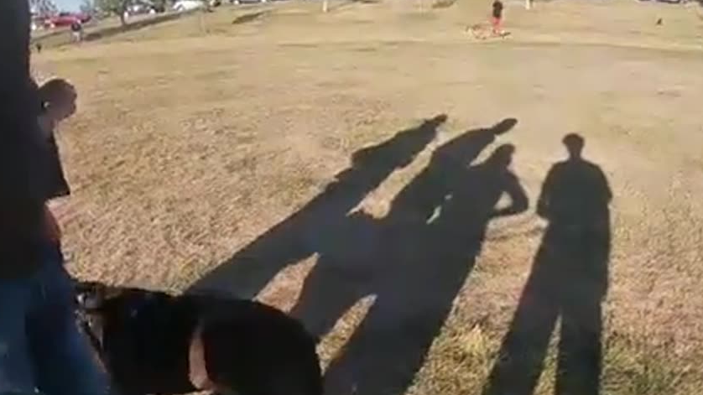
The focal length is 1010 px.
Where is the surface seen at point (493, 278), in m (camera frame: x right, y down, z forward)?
(0.88, 0.50, 6.26)

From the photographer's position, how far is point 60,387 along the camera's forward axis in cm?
215

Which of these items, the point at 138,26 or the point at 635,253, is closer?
the point at 635,253

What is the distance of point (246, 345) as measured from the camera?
131 inches

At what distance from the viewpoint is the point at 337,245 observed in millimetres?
6862

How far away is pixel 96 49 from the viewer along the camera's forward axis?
2974cm

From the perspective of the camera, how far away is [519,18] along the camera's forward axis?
44.7 meters

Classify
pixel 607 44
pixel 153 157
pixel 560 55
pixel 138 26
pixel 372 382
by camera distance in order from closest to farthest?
1. pixel 372 382
2. pixel 153 157
3. pixel 560 55
4. pixel 607 44
5. pixel 138 26

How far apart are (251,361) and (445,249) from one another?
3700 mm

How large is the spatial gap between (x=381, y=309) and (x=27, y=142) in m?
3.87

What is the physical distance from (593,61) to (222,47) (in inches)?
403

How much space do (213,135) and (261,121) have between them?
125cm

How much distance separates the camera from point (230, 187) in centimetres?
861

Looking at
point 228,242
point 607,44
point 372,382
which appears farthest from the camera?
point 607,44

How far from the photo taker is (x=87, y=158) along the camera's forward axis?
32.1ft

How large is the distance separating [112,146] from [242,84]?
7.02m

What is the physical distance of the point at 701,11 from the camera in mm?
56736

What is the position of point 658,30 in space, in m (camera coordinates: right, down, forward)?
(12.69, -6.88, 41.89)

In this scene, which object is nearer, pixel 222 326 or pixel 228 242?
pixel 222 326

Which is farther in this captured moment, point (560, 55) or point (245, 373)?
point (560, 55)

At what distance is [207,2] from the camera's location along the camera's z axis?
239ft

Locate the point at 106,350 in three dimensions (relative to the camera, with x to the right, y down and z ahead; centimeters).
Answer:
(-83, 52, 341)

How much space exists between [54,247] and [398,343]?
3203mm
